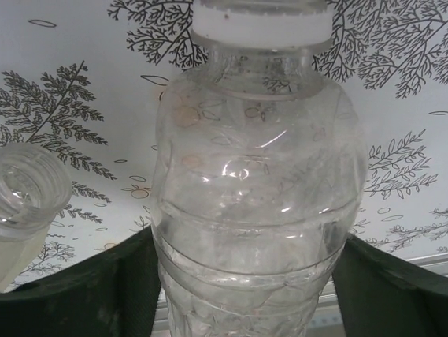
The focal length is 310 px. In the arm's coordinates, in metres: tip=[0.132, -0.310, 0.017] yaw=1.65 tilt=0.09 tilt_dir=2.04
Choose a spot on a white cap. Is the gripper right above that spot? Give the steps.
White cap: pixel (258, 24)
Spot straight below the gripper: (246, 229)
Gap right in the image: about 0.004 m
Gap up in the image: about 0.095 m
Image right, in the arm's axes = (cos(yaw), sin(yaw)) = (cos(1.65), sin(1.65)) = (-0.079, 0.997)
Image up, in the arm's axes = (-sin(yaw), cos(yaw)) = (-0.997, -0.079)
Move = gap right * image right + gap up * image up = 0.004 * (-0.079, 0.997) + 0.095 * (-0.997, -0.079) = (-0.095, -0.004) m
New position = tip + move = (0.132, -0.310) + (-0.095, -0.004) = (0.037, -0.314) m
Distance to move = sqrt((-0.095)^2 + (-0.004)^2) = 0.095 m
Lined up (within 0.02 m)? 0.095 >= 0.02, so no
